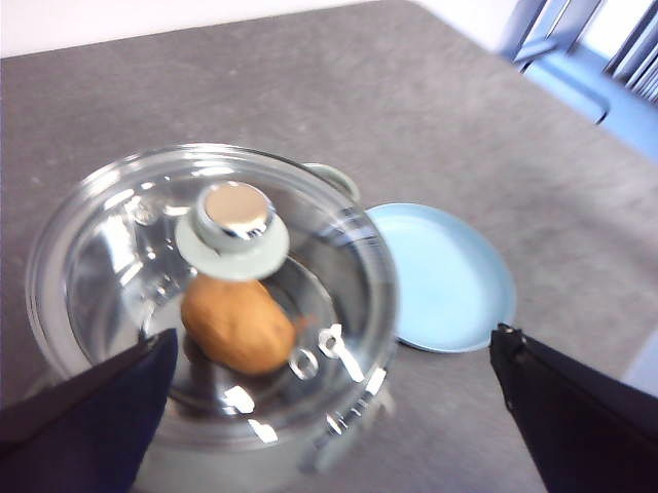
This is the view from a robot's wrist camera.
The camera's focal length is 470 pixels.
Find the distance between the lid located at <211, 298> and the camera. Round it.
35 cm
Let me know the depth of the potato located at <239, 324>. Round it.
34 cm
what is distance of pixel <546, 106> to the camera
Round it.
88 cm
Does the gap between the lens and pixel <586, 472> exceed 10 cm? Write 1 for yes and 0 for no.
0
